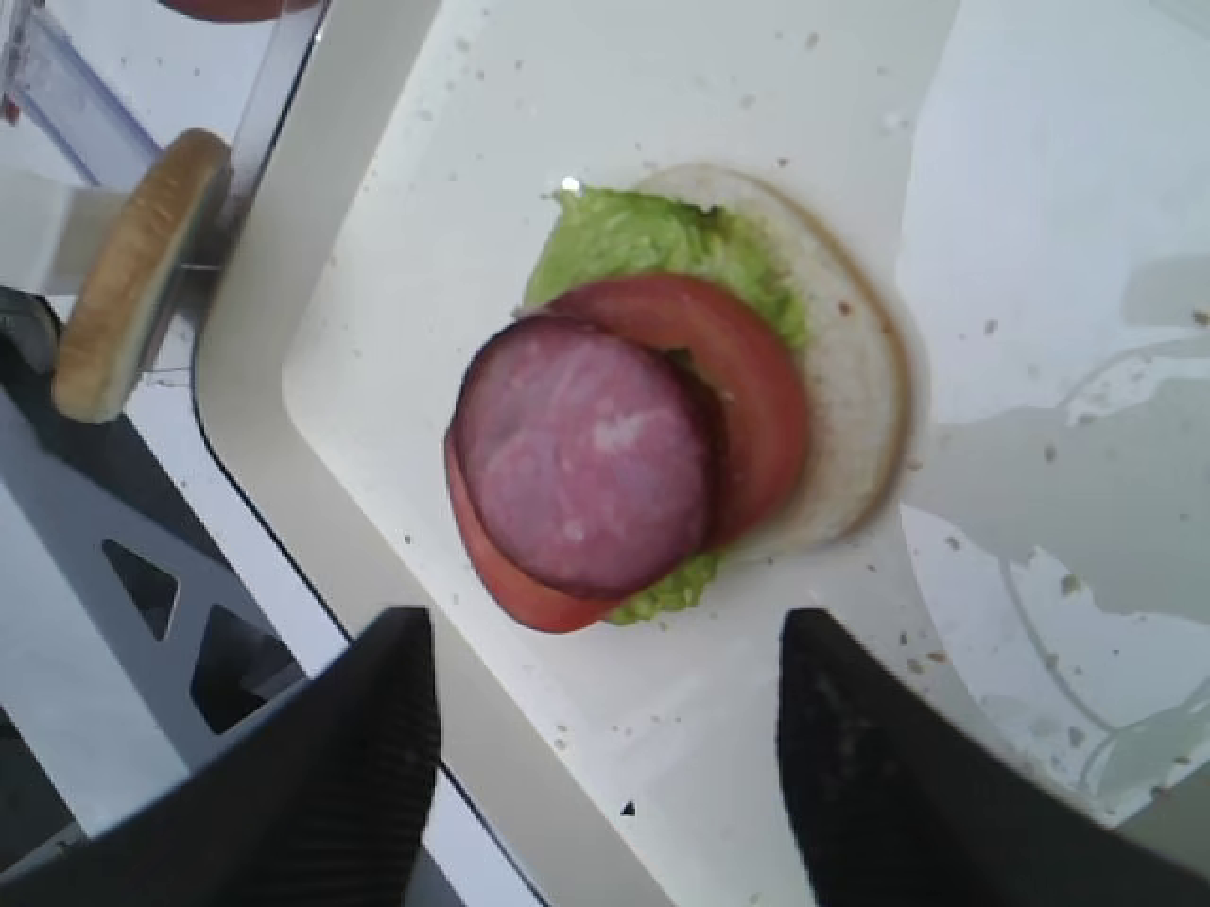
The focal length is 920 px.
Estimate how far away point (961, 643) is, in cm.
18.1
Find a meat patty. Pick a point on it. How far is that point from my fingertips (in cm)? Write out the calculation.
Where the fingertips would meet: pixel (609, 680), depth: about 11.9 cm
Meat patty: pixel (581, 433), depth: about 17.5 cm
Ahead = object depth - fingertip depth = 17.5 - 11.9 = 5.6 cm
Right of the fingertips: about -0.5 cm
Down from the fingertips: about -3.1 cm
Total distance = sqrt(ahead^2 + right^2 + down^2) = sqrt(5.6^2 + (-0.5)^2 + (-3.1)^2) = 6.4 cm
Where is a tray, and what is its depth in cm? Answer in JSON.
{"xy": [1002, 155], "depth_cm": 16.6}
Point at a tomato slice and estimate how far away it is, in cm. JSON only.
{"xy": [666, 312], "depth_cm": 17.4}
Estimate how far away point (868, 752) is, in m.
0.086
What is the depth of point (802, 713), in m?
0.107
